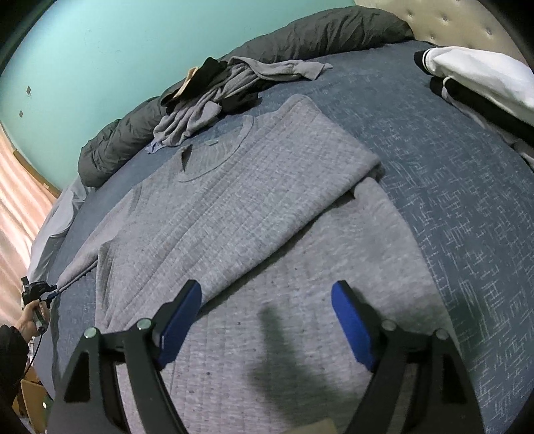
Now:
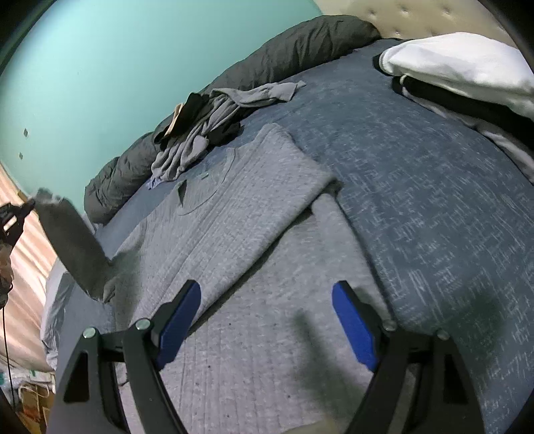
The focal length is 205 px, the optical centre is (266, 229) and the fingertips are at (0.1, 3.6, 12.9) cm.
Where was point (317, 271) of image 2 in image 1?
[369, 269]
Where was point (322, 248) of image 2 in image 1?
[373, 241]
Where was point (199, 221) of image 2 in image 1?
[204, 190]
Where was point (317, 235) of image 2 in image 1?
[361, 224]
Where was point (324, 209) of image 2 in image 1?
[372, 195]
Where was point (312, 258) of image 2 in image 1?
[361, 252]
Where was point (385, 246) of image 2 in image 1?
[435, 249]
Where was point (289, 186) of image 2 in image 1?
[325, 162]
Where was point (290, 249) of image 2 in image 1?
[328, 236]
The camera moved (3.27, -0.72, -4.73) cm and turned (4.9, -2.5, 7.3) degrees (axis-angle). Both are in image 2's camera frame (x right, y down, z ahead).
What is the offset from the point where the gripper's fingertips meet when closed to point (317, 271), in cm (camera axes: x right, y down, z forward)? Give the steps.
Same point in image 1: (369, 269)
Lens distortion: too large to triangulate
Depth ~ 16.3 cm
Right of the camera ~ 4.2 cm
Down from the camera ~ 3.4 cm
Offset = (right, down, depth) - fingertips = (4.2, 3.4, 16.3) - (0.1, 3.6, 12.9) = (4.1, -0.2, 3.4) cm
Between the fingers? no
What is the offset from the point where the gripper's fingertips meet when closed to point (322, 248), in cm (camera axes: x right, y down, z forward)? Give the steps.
Same point in image 1: (373, 241)
Lens distortion: too large to triangulate
Depth ~ 17.3 cm
Right of the camera ~ 4.9 cm
Down from the camera ~ 1.6 cm
Offset = (right, down, depth) - fingertips = (4.9, 1.6, 17.3) - (0.1, 3.6, 12.9) = (4.8, -2.0, 4.4) cm
Between the fingers? no
